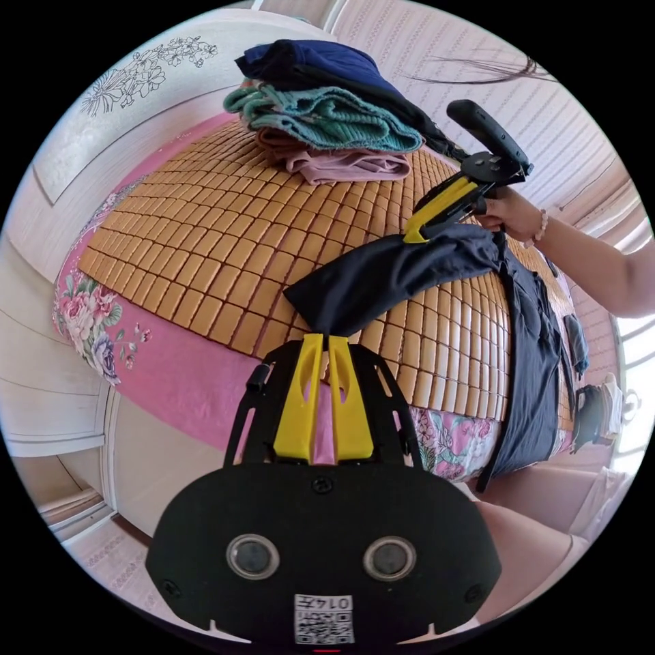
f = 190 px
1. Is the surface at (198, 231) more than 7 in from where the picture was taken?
Yes
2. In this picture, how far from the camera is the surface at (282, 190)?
0.320 m
